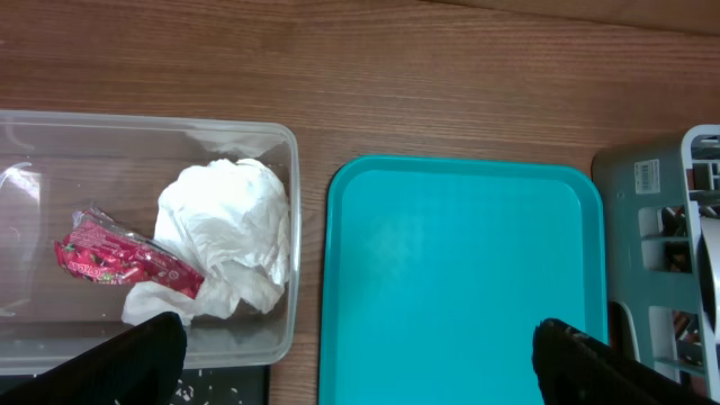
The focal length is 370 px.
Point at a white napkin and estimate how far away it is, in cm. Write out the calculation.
Position in the image: (223, 215)
Edges: (206, 167), (206, 314)
Apparent size = 314 - 167 = 147 px
Physical size ≈ 13.9 cm
Depth = focal length · physical size / apparent size = 370 · 13.9 / 147 = 35.0 cm
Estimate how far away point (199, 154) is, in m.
0.361
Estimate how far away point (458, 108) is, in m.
0.420
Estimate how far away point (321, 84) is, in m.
0.402
